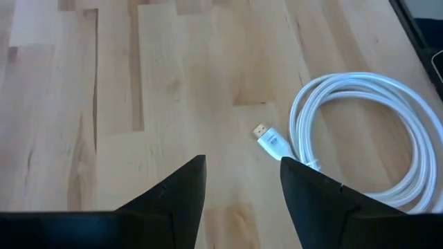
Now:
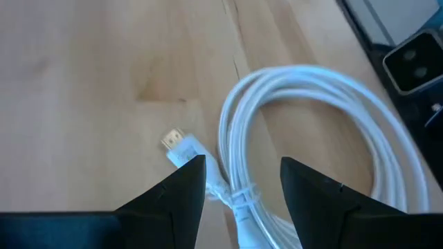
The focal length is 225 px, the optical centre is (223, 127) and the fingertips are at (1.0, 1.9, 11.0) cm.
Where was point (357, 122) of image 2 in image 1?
[401, 117]
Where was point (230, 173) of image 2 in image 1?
[300, 152]
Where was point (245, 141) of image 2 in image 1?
[310, 130]
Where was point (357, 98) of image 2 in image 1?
[403, 97]
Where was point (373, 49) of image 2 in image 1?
[425, 47]
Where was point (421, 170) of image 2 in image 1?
out of view
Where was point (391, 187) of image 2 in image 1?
[423, 170]
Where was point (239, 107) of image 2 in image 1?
[305, 106]
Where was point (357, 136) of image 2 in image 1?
[402, 128]
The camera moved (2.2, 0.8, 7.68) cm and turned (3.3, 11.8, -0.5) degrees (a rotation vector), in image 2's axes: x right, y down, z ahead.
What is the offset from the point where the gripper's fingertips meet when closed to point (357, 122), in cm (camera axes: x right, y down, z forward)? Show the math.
Match in image 1: (401, 117)
Lens distortion: small, but there's too little parallax to triangulate reliably
Depth by eye: about 18.2 cm
Right of the camera: about 11.0 cm
Down from the camera: about -0.4 cm
Offset = (right, down, depth) - fingertips = (11.0, -0.4, 18.2) - (1.0, 1.9, 11.0) = (10.0, -2.3, 7.2) cm
Between the fingers? no
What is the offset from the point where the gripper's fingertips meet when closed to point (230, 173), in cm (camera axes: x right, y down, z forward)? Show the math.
Match in image 1: (300, 152)
Lens distortion: small
With the camera's turn undone = (300, 152) rotated by (-3.3, -11.8, 0.5) degrees = (251, 164)
Parallax in x = 251 - 230 = 21 px
Pixels from centre = 251 - 223 = 28 px
Depth = (focal length * move right - pixels from centre * move ahead) / parallax = (225 * 2.2 - 28 * 7.68) / 21 = (495 - 215.04) / 21 = 279.96 / 21 = 13.3 cm
Right of the camera = (x - centre x) * depth / focal length = (230 - 223) * 13.3 / 225 = 0.4 cm
Down from the camera = (y - centre y) * depth / focal length = (173 - 127) * 13.3 / 225 = 2.7 cm
Offset = (right, down, depth) - fingertips = (0.4, 2.7, 13.3) - (1.0, 1.9, 11.0) = (-0.6, 0.8, 2.3) cm
Between the fingers? no
